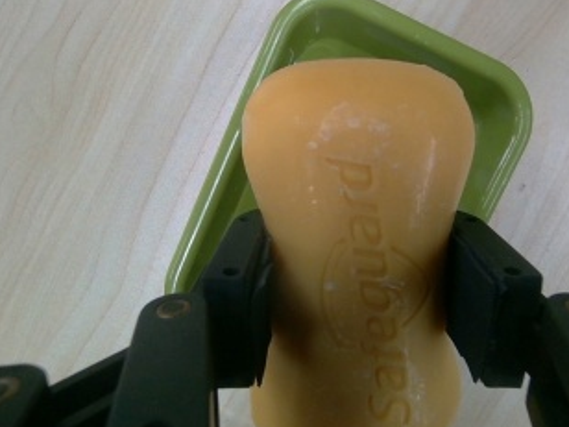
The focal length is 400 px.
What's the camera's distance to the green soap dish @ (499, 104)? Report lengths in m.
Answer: ~0.13 m
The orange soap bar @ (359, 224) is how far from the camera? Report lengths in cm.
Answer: ~8 cm
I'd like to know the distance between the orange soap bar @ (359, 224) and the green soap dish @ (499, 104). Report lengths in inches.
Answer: ~3 in
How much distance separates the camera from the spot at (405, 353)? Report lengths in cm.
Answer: ~8 cm
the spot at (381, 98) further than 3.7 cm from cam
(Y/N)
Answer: Y
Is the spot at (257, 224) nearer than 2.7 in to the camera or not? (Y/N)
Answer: N
